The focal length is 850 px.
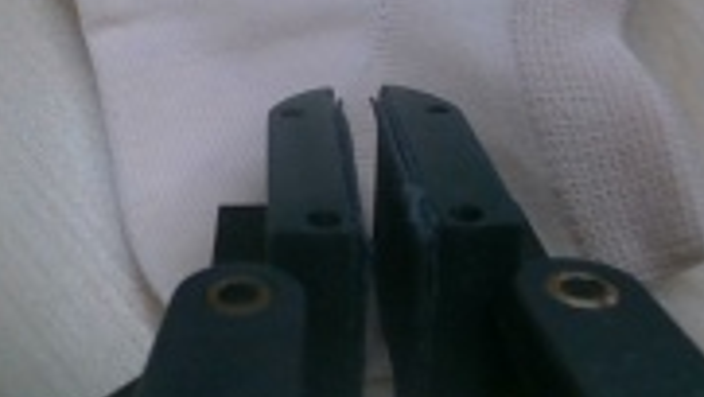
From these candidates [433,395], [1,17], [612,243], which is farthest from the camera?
[1,17]

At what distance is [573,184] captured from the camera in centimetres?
10.2

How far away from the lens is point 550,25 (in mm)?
106

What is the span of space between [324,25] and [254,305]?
0.056 m

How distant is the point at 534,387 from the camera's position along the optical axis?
0.222 ft

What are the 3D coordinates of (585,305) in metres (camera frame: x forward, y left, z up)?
(0.070, -0.018, -0.008)

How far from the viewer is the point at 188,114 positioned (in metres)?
0.107

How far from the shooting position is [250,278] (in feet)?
0.232

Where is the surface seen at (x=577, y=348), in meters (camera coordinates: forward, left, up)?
(0.065, -0.016, -0.011)

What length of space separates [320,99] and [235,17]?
2.9 cm

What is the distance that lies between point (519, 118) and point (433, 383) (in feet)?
0.127

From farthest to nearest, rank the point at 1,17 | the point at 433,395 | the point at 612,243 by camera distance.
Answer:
1. the point at 1,17
2. the point at 612,243
3. the point at 433,395

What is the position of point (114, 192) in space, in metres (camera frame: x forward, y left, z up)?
(0.110, 0.032, 0.001)

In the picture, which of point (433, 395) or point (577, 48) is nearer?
point (433, 395)

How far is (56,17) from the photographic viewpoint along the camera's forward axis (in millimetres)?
125

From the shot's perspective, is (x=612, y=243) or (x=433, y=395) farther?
(x=612, y=243)

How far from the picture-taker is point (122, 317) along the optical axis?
0.364ft

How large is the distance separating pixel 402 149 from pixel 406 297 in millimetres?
15

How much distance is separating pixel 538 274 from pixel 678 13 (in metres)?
0.092

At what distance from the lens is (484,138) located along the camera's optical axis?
103mm

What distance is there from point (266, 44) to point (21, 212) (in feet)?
0.136

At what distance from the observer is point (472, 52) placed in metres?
0.105

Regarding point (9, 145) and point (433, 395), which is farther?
point (9, 145)
